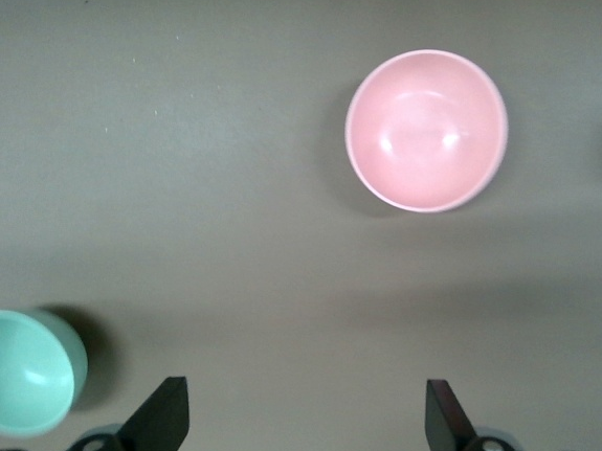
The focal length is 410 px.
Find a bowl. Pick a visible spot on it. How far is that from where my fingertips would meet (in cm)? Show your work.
Where the fingertips would meet: at (311, 388), depth ≈ 16.4 cm
Bowl: at (426, 116), depth ≈ 38.3 cm
Forward = object depth − fingertip depth = 38.3 − 16.4 = 21.9 cm
Right of the fingertips ≈ 9.5 cm
Down from the fingertips ≈ -17.8 cm
Total distance = √(forward² + right² + down²) = √(21.9² + 9.5² + (-17.8)²) = 29.8 cm
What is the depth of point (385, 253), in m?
0.424
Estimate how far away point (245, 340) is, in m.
0.452
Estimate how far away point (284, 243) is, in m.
0.429
